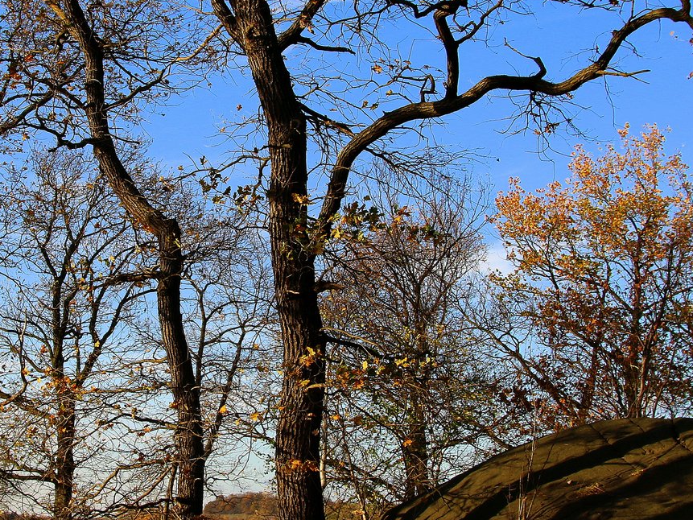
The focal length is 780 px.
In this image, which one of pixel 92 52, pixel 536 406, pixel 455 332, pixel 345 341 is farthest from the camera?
pixel 536 406

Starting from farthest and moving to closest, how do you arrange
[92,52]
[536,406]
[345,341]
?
[536,406]
[92,52]
[345,341]

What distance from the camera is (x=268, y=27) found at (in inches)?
338

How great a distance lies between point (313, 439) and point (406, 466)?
16.7ft

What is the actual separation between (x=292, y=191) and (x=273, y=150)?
1.66 ft

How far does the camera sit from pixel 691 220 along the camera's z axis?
76.6ft

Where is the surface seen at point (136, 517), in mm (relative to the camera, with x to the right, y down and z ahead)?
(-2439, 2994, 9078)

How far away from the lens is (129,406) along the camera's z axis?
29.1ft

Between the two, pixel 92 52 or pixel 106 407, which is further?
pixel 92 52

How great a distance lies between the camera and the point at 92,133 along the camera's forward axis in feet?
33.6

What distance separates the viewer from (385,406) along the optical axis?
26.4 feet

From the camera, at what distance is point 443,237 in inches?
312

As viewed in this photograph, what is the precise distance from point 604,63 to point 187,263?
551 centimetres

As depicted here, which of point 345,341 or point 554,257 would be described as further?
point 554,257

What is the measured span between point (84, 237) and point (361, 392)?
13842mm

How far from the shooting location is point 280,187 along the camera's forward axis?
326 inches

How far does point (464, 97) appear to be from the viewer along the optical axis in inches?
338

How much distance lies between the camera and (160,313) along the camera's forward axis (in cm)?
977

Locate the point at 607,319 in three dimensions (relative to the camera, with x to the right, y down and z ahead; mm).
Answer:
(7801, 1769, 23491)

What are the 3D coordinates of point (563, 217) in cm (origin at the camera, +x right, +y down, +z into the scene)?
(678, -132, 2458)

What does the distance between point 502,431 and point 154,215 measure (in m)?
7.74

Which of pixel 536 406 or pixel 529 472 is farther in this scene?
pixel 536 406

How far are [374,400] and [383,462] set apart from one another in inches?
157
